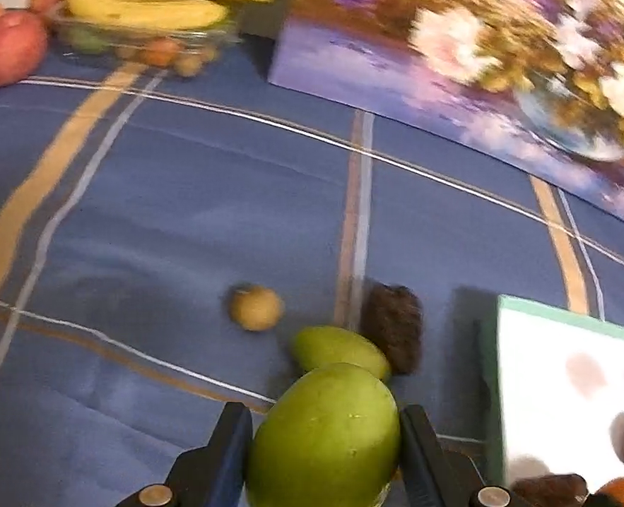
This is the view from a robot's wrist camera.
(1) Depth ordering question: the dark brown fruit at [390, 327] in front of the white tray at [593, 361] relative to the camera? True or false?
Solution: true
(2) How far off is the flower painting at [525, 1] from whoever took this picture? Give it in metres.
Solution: 0.313 metres
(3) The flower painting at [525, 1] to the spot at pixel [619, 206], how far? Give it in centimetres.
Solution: 27.9 centimetres
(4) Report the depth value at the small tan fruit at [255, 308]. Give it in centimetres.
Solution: 23.5 centimetres
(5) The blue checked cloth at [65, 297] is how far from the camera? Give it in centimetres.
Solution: 22.4 centimetres
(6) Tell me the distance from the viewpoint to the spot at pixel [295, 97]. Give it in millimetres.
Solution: 389 millimetres
